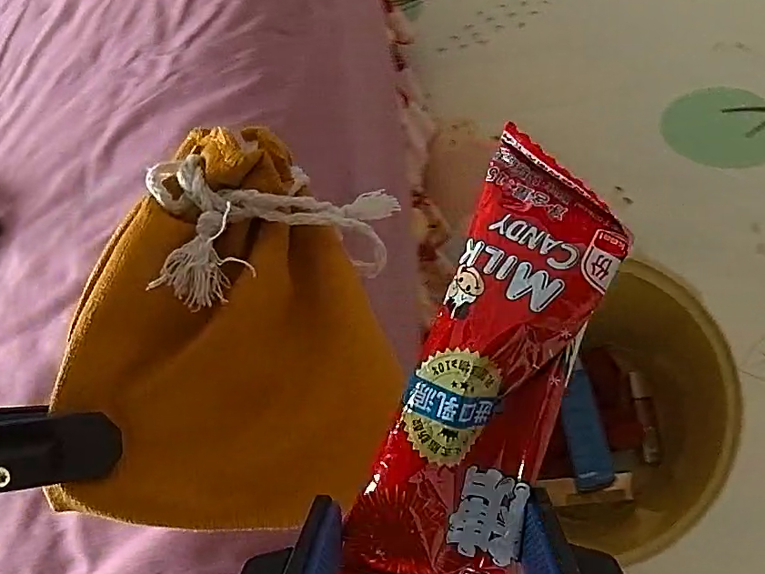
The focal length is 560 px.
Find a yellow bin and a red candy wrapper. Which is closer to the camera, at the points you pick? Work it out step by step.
Yellow bin: pixel (704, 385), depth ≈ 48.4 cm
Red candy wrapper: pixel (504, 339), depth ≈ 10.5 cm
Comparison: 10.5 < 48.4
Closer to the camera: red candy wrapper
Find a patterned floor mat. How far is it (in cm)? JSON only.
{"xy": [749, 30], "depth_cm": 71.7}
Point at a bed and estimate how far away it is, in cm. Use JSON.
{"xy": [85, 57], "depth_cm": 35.9}
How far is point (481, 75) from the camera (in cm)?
82.6
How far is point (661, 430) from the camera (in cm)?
63.9
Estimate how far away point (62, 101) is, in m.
0.355
